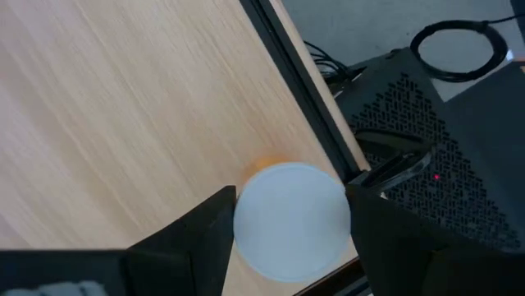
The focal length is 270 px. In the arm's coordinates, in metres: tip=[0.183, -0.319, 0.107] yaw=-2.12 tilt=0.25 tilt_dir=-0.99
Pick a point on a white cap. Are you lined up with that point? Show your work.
White cap: at (292, 209)
Where the gripper would land: (289, 194)
Gap right in the image ≈ -0.002 m
Gap up in the image ≈ -0.001 m
Image right, in the arm's axes = (cos(yaw), sin(yaw)) = (cos(-2.12), sin(-2.12)) = (-0.522, -0.853)
Image up, in the arm's axes = (-sin(yaw), cos(yaw)) = (0.853, -0.522)
Move = gap right * image right + gap up * image up = -0.002 * (-0.522, -0.853) + (-0.001) * (0.853, -0.522) = (0.000, 0.002) m
Target = tip + move = (0.183, -0.319) + (0.000, 0.002) = (0.183, -0.317) m
Length of the move = sqrt(0.000^2 + 0.002^2) = 0.002 m
Lined up (within 0.02 m)? 0.002 < 0.02, so yes
